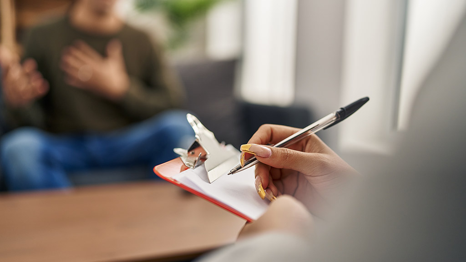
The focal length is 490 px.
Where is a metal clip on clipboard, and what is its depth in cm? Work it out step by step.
Position in the image: (208, 152)
Opposite edges: (186, 117), (228, 171)
Apparent size = √((228 - 186)² + (171 - 117)²) = 68 px
True size ≈ 6.5 cm
Distance = focal length × true size / apparent size = 490 × 6.5 / 68 = 46.8 cm
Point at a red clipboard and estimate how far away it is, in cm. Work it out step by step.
Position in the image: (180, 167)
Opposite edges: (159, 164), (250, 221)
Apparent size = √((250 - 159)² + (221 - 164)²) = 107 px
True size ≈ 9.7 cm
Distance = focal length × true size / apparent size = 490 × 9.7 / 107 = 44.4 cm
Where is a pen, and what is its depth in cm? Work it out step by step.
Position in the image: (309, 130)
Opposite edges: (228, 173), (367, 99)
Apparent size = √((367 - 228)² + (173 - 99)²) = 157 px
True size ≈ 15.1 cm
Distance = focal length × true size / apparent size = 490 × 15.1 / 157 = 47.1 cm
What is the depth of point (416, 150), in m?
0.40
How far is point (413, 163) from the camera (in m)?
0.40
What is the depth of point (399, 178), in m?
0.40
